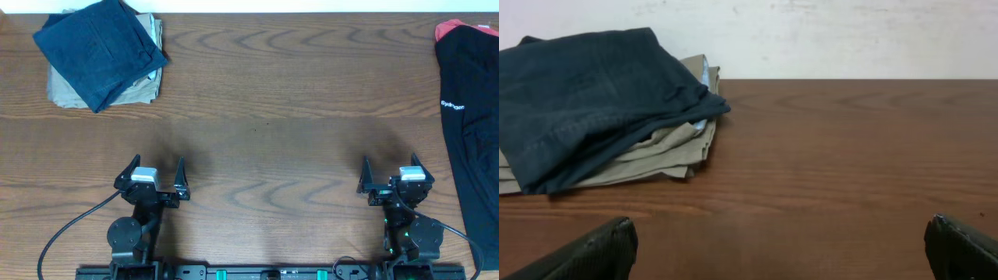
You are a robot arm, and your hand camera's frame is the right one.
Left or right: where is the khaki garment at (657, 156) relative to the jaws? I'm going with left.
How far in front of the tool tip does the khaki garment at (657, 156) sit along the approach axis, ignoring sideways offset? Roughly 23.1 centimetres.
